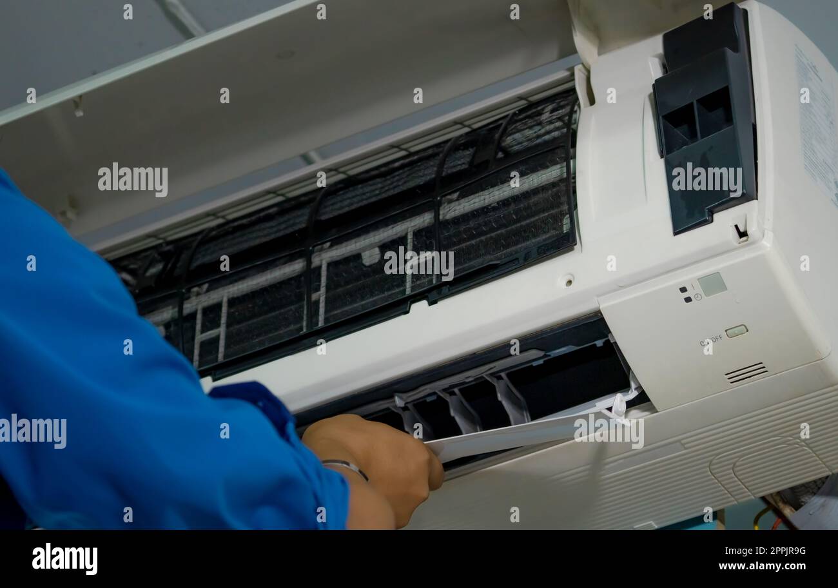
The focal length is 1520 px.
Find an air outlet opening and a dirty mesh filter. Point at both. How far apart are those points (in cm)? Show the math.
Air outlet opening: pixel (497, 384), depth ≈ 122.7 cm
Dirty mesh filter: pixel (366, 244), depth ≈ 129.4 cm
Difference in the image plane ≈ 15.8 cm
Depth difference = 129.4 - 122.7 = 6.7 cm
Straight-line distance = sqrt(difference in the image plane^2 + depth difference^2) = sqrt(15.8^2 + 6.7^2) = 17.2 cm
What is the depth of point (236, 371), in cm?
130.8
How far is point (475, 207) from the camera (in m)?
1.251
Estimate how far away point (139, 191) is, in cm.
147.1
